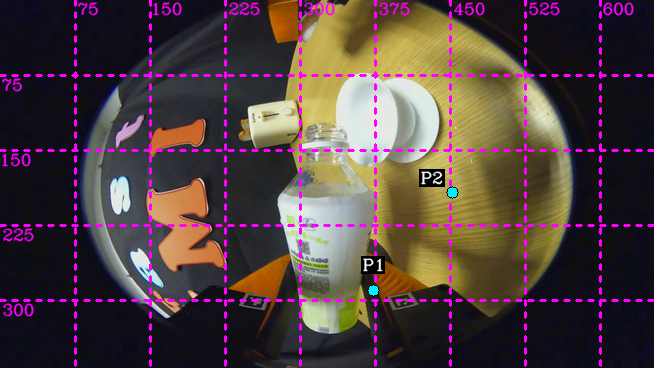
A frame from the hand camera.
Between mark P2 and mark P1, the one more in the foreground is mark P1.
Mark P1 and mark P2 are 10.4cm apart.
